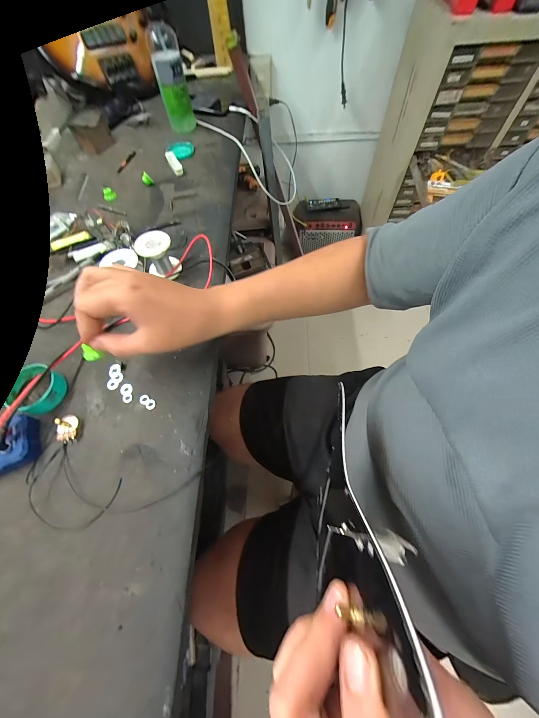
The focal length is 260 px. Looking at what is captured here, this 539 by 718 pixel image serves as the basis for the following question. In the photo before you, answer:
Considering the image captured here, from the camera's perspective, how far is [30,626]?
9.43 inches

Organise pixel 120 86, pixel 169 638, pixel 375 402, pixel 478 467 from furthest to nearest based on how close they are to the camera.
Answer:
pixel 120 86
pixel 375 402
pixel 169 638
pixel 478 467

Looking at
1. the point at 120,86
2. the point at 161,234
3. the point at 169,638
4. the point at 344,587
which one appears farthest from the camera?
the point at 120,86

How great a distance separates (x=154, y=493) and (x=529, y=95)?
1.335 metres

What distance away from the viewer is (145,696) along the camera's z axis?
0.220 metres

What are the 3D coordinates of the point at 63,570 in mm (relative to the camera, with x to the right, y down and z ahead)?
(-204, 210, 258)

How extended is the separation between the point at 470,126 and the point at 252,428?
1124mm

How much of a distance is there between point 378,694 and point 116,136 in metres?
1.023

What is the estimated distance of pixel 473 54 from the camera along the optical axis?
2.258ft

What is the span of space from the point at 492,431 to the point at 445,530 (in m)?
0.104

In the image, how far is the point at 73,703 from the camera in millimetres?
218

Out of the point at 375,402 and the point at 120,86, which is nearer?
the point at 375,402

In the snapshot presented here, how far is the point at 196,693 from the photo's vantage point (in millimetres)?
468

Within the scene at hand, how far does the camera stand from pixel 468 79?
73.0 centimetres

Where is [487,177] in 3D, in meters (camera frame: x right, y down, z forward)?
(0.190, -0.158, 0.227)

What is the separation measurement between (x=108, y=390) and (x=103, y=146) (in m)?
0.656

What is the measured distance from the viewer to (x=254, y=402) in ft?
1.845

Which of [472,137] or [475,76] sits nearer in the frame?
[475,76]

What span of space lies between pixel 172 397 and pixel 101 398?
0.310 ft

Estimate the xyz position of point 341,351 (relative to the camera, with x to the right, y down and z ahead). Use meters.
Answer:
(0.360, -0.036, 1.309)

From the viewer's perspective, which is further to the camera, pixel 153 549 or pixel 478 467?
pixel 153 549

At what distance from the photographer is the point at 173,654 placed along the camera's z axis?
0.233 meters

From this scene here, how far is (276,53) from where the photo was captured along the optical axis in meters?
1.085
